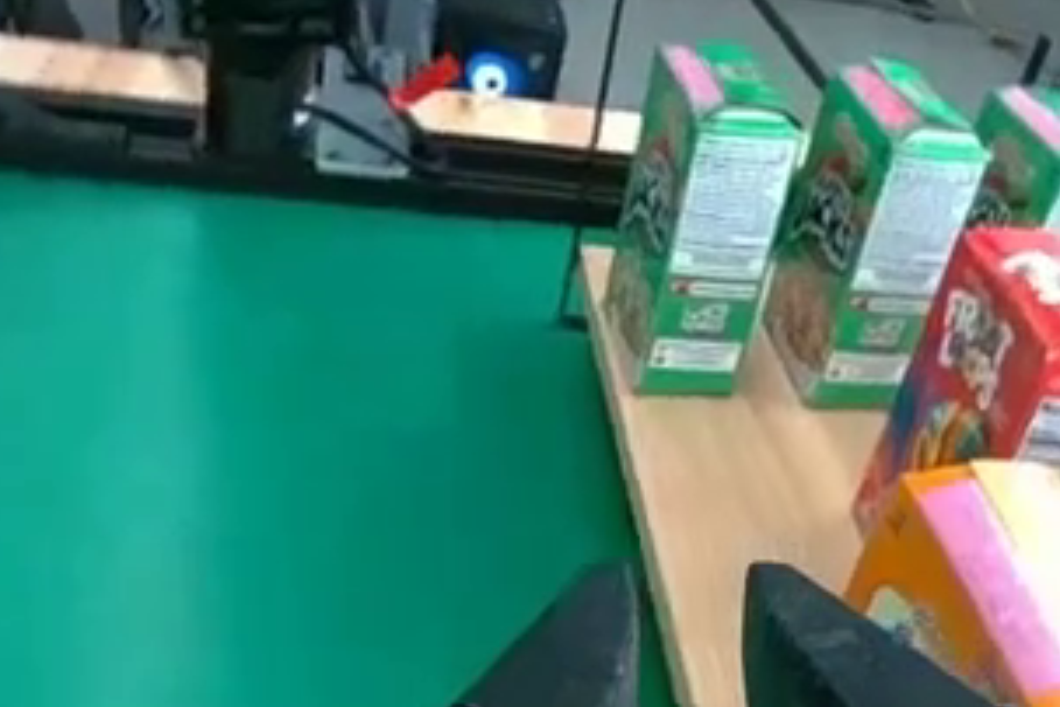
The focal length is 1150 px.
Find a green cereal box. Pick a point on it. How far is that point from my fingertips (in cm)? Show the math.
Where the fingertips would meet: at (718, 627), depth ≈ 10.9 cm
Green cereal box: at (897, 155), depth ≈ 40.9 cm
Ahead = object depth - fingertip depth = 40.9 - 10.9 = 30.0 cm
Right of the fingertips ≈ 9.3 cm
Down from the fingertips ≈ -11.7 cm
Total distance = √(ahead² + right² + down²) = √(30.0² + 9.3² + (-11.7)²) = 33.5 cm
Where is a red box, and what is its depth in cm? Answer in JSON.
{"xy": [1044, 379], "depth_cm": 31.4}
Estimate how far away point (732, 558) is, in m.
0.40
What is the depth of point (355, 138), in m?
0.64
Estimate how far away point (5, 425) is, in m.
0.45
